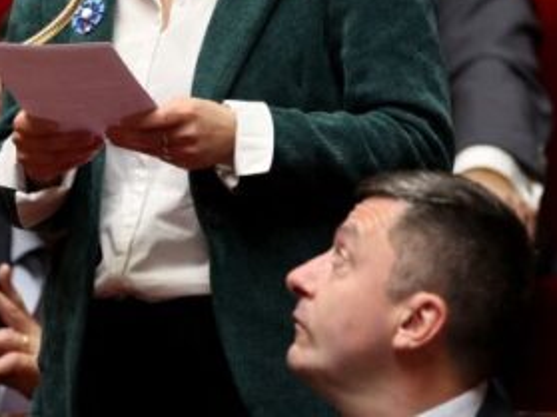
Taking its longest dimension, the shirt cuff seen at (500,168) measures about 10 centimeters.
